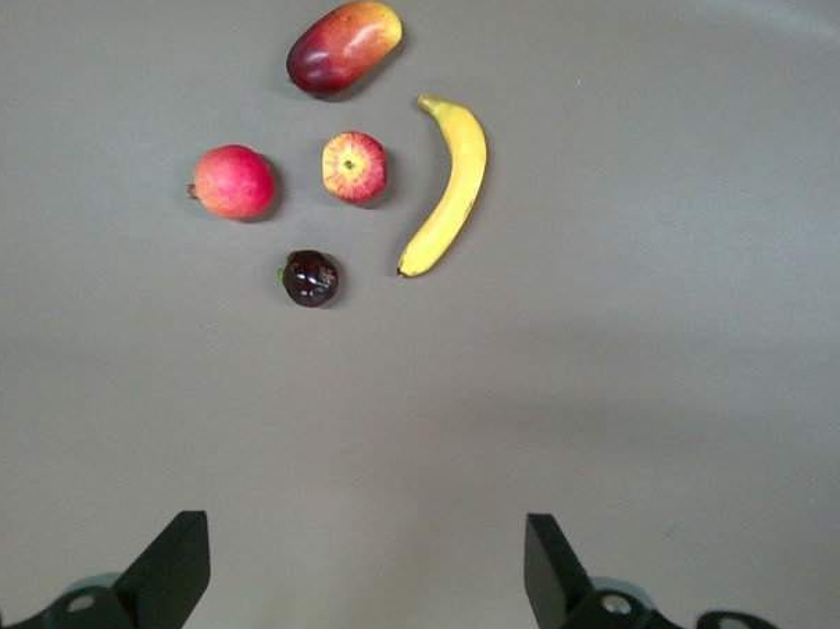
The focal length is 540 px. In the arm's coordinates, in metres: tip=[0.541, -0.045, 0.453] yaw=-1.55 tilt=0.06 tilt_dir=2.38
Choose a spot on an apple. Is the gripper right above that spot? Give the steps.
Apple: pixel (354, 157)
Where the gripper would land: (407, 340)
Gap right in the image ≈ -0.047 m
Gap up in the image ≈ 0.192 m
Image right, in the arm's axes = (cos(yaw), sin(yaw)) = (cos(-1.55), sin(-1.55)) = (0.021, -1.000)
Image up, in the arm's axes = (-sin(yaw), cos(yaw)) = (1.000, 0.021)
Move = gap right · image right + gap up · image up = -0.047 · (0.021, -1.000) + 0.192 · (1.000, 0.021) = (0.191, 0.051) m
Target = tip + move = (0.541, -0.045) + (0.191, 0.051) = (0.732, 0.006) m
Length of the move = √(0.191² + 0.051²) = 0.198 m
Lined up (within 0.02 m)? 0.198 ≥ 0.02, so no
